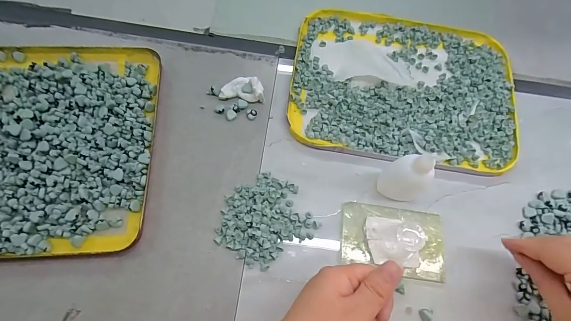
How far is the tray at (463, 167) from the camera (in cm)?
40.0
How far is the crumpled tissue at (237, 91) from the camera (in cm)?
37.9
